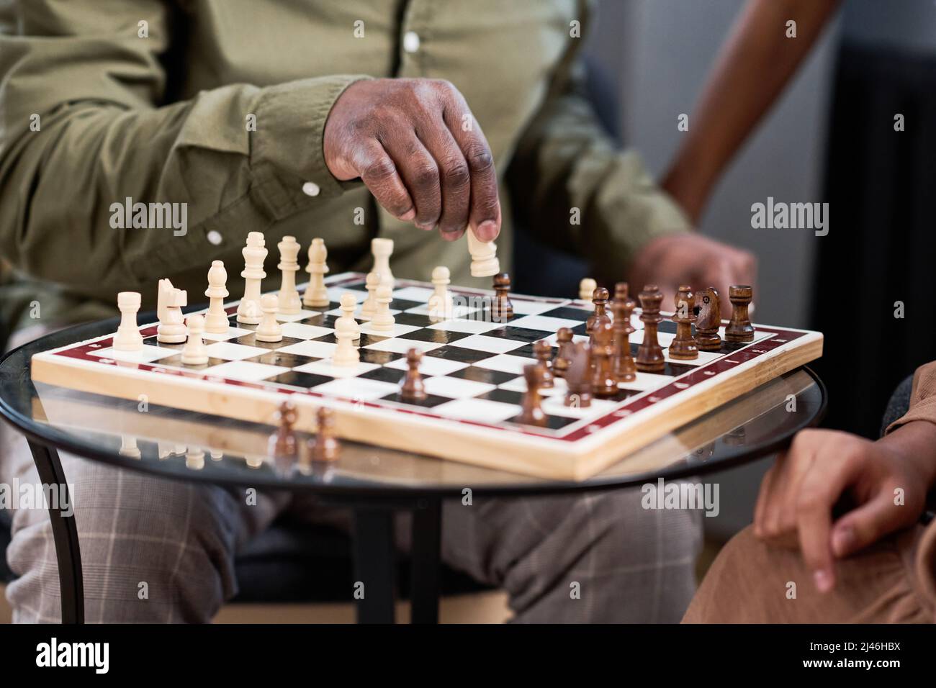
Query: Give me the direct distance from the chessboard seen at (448,373) to the black table leg seen at (63,535).
Result: 298 mm
Query: How long do you think the white chess piece seen at (252,279) is?
Result: 67 mm
Query: Can you tell how far the black table leg seen at (63,535) is from the camera?
Result: 1144 mm
